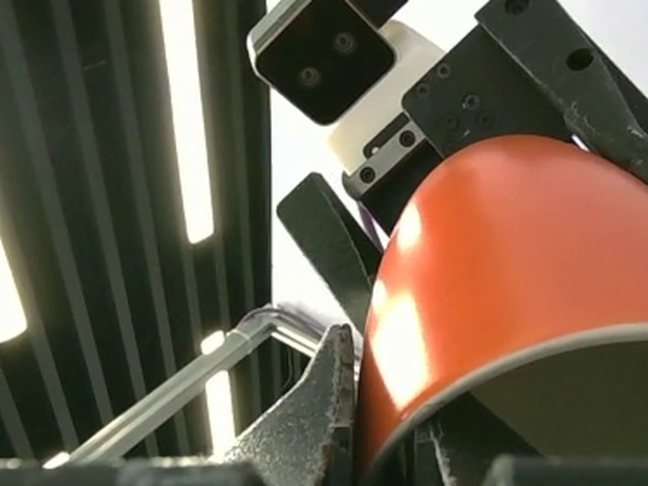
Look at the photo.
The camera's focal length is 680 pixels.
sensor-to-pixel <491, 12> distance:
0.21 metres
direct distance pixel <151, 159>–pixel <329, 469>:
2.55 metres
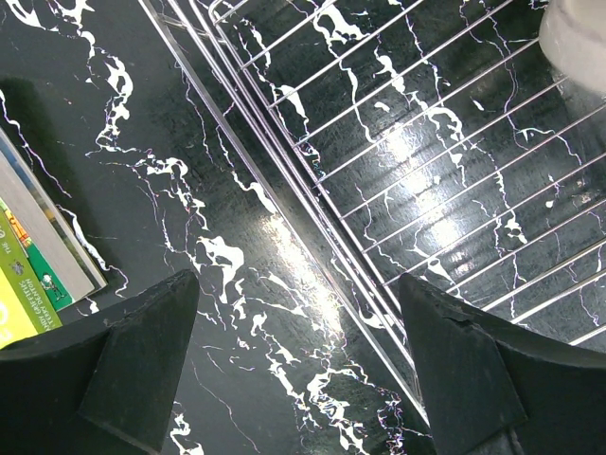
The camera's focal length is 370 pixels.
sensor-to-pixel <471, 269> distance:
0.30 metres
direct distance pixel <469, 226>–pixel <369, 43>:
0.15 metres
